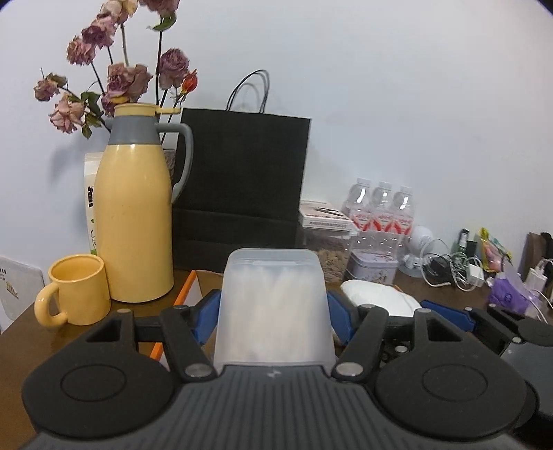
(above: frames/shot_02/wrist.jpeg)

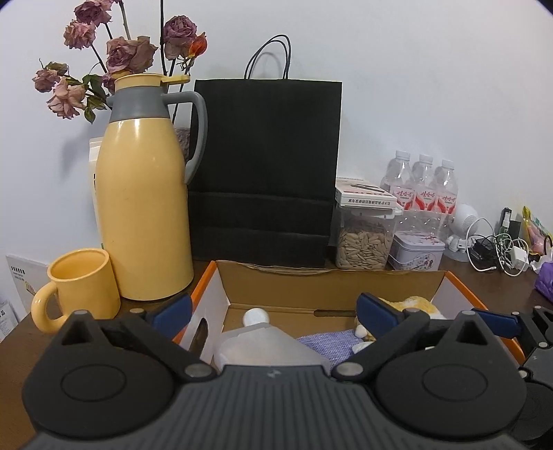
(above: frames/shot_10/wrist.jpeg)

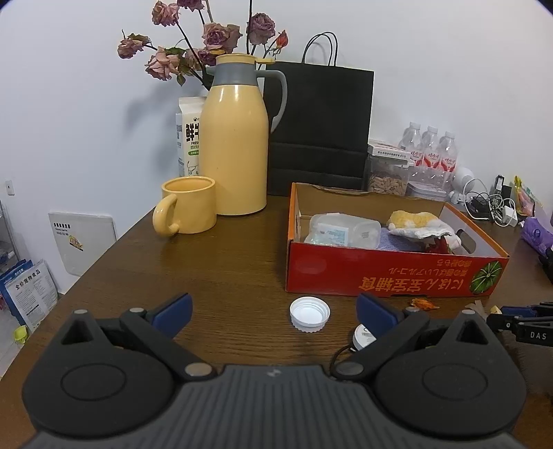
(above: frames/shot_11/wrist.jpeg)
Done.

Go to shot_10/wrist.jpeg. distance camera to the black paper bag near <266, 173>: 427 mm.
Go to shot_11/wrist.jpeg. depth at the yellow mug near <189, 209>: 405 mm.
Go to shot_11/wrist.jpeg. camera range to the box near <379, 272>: 278 mm.
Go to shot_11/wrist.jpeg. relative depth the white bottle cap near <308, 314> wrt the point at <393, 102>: -355 mm.
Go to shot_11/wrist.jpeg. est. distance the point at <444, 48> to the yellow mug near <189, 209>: 833 mm.
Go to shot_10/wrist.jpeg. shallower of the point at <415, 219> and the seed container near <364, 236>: The seed container near <364, 236>.
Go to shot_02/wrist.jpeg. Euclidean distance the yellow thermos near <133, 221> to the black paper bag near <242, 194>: 218 mm.
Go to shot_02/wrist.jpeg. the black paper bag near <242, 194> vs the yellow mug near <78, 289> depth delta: 221 mm.
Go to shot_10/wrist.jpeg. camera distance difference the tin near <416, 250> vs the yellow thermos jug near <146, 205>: 139 mm.
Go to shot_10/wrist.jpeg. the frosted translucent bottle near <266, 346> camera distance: 197 mm.
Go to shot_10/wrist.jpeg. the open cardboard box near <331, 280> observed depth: 320 mm.
